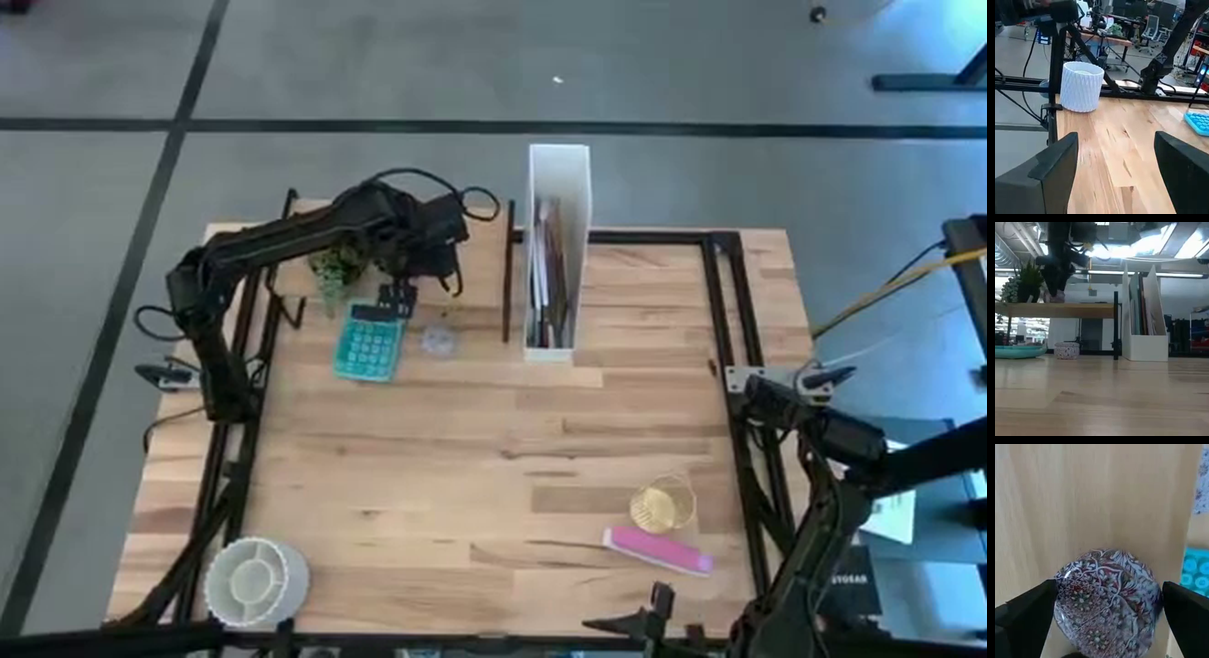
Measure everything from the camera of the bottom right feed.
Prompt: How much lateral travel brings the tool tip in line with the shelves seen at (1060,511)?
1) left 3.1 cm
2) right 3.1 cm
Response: 1

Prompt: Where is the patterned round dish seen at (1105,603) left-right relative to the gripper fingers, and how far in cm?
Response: Left 0.4 cm

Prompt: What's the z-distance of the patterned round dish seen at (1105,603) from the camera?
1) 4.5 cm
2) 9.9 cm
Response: 2

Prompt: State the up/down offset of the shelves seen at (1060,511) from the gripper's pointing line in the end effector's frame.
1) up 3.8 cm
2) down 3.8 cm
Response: 1

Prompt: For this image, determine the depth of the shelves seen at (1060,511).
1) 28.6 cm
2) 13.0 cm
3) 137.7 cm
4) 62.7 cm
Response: 2

